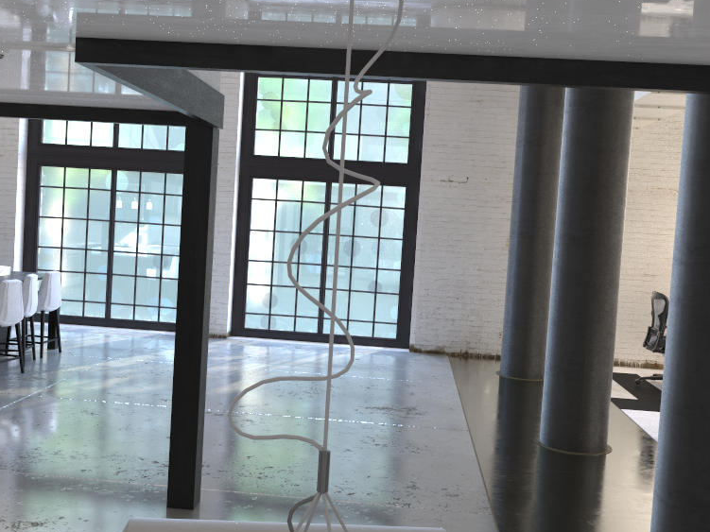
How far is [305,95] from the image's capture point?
11411mm

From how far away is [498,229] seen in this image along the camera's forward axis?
11.0 m

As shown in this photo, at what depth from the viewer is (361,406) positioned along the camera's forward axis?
774cm

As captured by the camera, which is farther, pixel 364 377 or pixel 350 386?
pixel 364 377

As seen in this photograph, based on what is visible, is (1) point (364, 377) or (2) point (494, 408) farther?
(1) point (364, 377)

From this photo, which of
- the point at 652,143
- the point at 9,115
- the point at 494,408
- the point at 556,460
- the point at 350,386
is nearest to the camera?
the point at 9,115

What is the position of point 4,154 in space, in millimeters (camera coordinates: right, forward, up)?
(-4808, 11403, 1529)

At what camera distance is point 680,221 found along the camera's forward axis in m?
3.68

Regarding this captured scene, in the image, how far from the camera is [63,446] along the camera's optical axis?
588 cm

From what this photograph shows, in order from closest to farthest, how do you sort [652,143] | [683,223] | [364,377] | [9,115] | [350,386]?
[683,223], [9,115], [350,386], [364,377], [652,143]

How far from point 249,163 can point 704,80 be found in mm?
9163

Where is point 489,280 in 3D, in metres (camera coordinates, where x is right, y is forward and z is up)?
(1.76, 11.06, -0.19)

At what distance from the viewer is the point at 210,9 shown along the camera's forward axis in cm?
232

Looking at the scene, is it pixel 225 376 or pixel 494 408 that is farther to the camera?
pixel 225 376

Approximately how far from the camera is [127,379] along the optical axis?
827 cm

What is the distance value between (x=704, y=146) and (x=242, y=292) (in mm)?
8609

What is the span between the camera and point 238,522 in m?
2.56

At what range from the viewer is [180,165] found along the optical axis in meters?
11.5

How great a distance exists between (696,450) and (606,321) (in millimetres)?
3082

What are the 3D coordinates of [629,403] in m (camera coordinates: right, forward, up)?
(2.80, 8.63, -1.41)

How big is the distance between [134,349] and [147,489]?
514 cm

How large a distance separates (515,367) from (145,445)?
4.98m

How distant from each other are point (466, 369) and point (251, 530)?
7.72m
